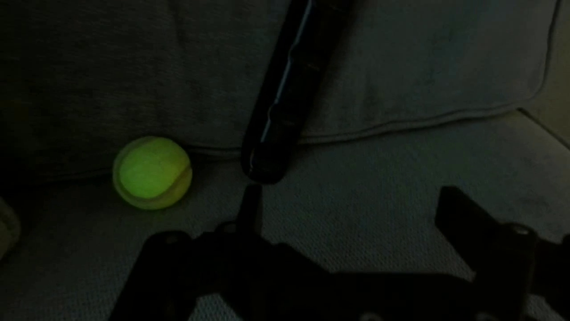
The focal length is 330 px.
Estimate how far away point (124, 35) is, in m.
0.24
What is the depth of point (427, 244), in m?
0.24
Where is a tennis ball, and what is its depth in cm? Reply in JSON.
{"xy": [151, 165], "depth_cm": 25.6}
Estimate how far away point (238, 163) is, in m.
0.32
